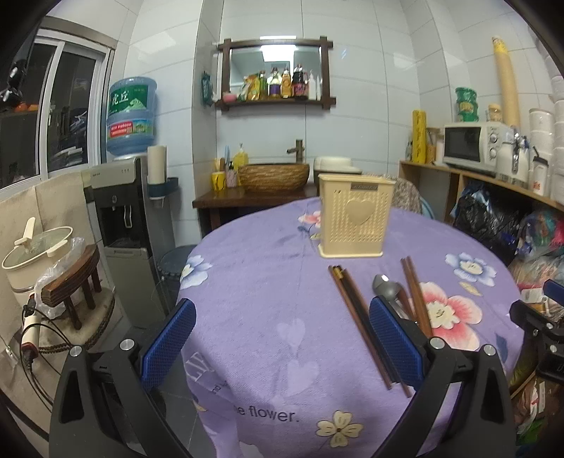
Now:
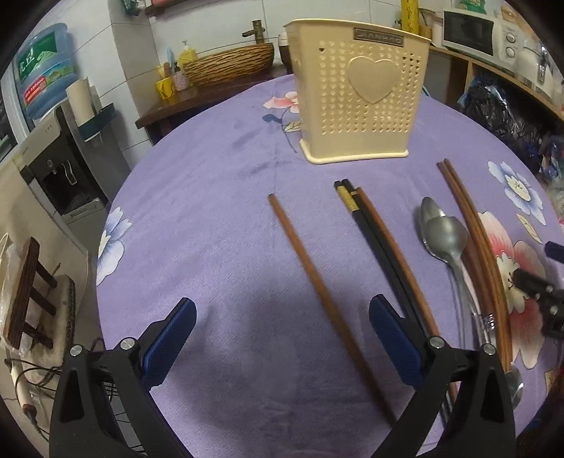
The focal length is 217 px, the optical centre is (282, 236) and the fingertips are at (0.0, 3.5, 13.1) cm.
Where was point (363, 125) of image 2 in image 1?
[353, 237]
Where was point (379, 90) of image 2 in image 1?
[362, 217]
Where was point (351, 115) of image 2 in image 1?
[347, 231]
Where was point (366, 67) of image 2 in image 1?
[355, 205]
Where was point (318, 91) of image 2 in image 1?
[330, 218]
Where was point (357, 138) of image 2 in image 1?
[349, 245]
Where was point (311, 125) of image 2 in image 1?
[325, 236]
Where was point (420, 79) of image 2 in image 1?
[388, 208]
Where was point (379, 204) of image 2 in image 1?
[355, 278]
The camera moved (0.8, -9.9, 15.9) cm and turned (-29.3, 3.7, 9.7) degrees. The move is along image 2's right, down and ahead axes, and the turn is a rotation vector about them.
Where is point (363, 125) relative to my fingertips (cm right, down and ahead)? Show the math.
Same point in image 1: (353, 237)
Lens distortion: too large to triangulate
Depth by eye ≈ 19.2 cm
Right of the camera ≈ 8.3 cm
Down from the camera ≈ -11.5 cm
Offset = (right, down, depth) − fingertips = (8.3, -11.5, 19.2) − (0.0, 3.5, 13.1) = (8.3, -15.0, 6.1) cm
Between the fingers? no
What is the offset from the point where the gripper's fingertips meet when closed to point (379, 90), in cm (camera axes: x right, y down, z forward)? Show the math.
Same point in image 1: (362, 217)
Lens distortion: too large to triangulate
Depth by eye ≈ 15.7 cm
Right of the camera ≈ 9.2 cm
Down from the camera ≈ -13.9 cm
Offset = (right, down, depth) − fingertips = (9.2, -13.9, 15.7) − (0.0, 3.5, 13.1) = (9.2, -17.4, 2.6) cm
Between the fingers? no
